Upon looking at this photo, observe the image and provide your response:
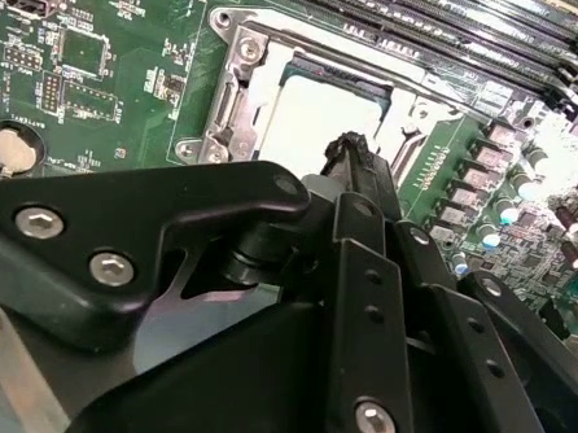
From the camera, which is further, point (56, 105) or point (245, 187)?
point (56, 105)

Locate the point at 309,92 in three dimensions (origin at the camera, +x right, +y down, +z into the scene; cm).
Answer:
(0.8, -4.6, 19.0)

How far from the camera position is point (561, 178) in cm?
21.6

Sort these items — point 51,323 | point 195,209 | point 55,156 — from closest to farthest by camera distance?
point 51,323 < point 195,209 < point 55,156

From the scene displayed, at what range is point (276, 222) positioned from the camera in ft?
0.36

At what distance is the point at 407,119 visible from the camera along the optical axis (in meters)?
0.20

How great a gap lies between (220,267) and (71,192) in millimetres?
37

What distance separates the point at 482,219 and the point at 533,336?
13.2cm

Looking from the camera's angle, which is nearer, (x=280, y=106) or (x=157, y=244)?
(x=157, y=244)

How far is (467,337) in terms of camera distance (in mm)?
88

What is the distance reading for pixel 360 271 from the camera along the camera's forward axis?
0.09 meters

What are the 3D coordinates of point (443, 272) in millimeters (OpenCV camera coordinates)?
(36, 13, 117)

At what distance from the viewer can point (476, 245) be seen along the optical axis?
0.784 ft

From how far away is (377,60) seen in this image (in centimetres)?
18.9

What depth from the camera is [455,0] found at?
174 mm

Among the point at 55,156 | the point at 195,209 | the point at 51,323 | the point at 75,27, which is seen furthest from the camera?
the point at 55,156

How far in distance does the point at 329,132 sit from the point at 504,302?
0.10m

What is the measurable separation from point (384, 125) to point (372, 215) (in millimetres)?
86

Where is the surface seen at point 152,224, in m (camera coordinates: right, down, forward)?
(-0.022, 0.001, 0.086)

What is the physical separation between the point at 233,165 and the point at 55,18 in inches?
4.70

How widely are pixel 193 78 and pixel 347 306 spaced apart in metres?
0.14

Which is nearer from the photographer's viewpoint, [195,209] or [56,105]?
[195,209]

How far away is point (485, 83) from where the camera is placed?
0.19 meters
